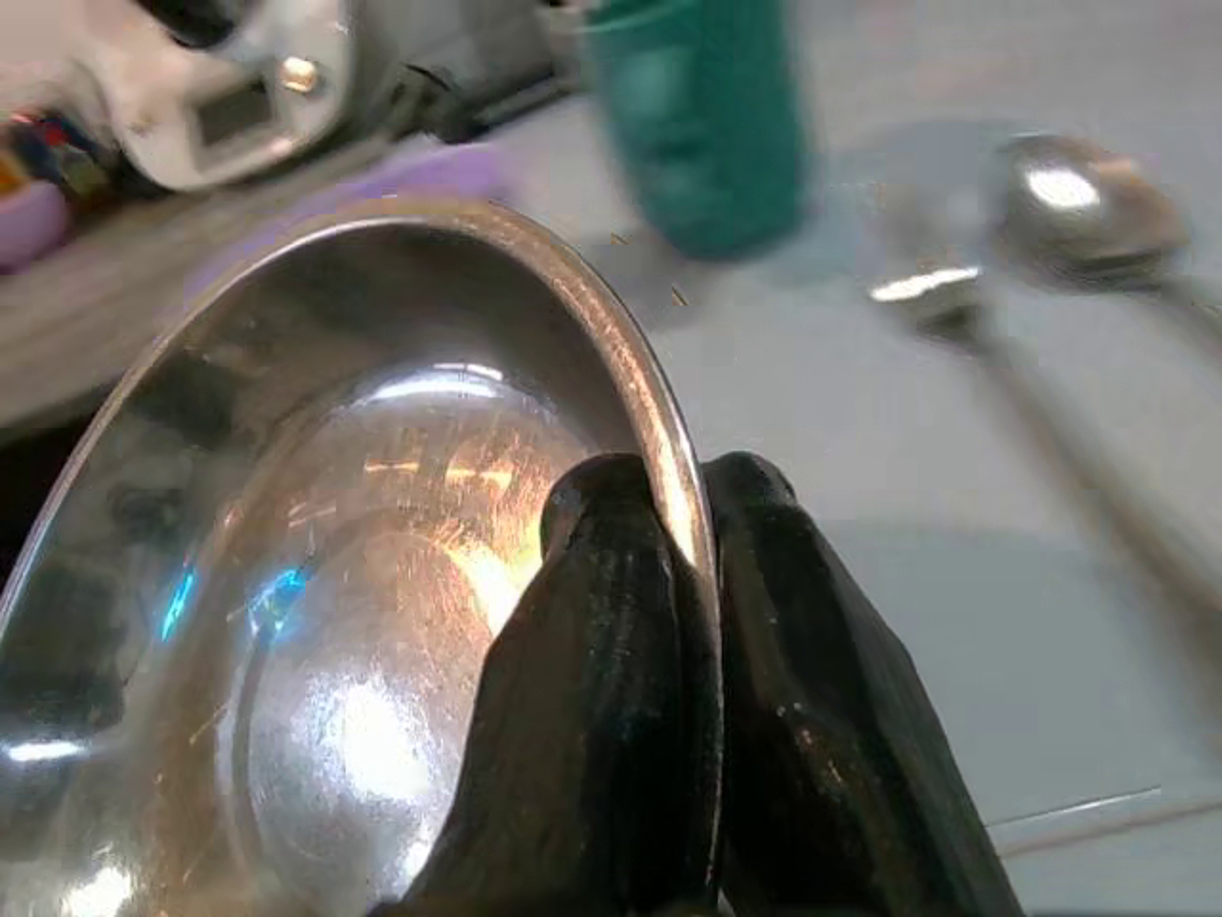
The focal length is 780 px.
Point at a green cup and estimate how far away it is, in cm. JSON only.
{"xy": [695, 115], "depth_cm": 23.4}
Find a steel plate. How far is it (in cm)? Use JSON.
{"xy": [361, 631], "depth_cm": 14.8}
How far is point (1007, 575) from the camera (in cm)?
15.5
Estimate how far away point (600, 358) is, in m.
0.094
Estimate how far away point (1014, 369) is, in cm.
19.6
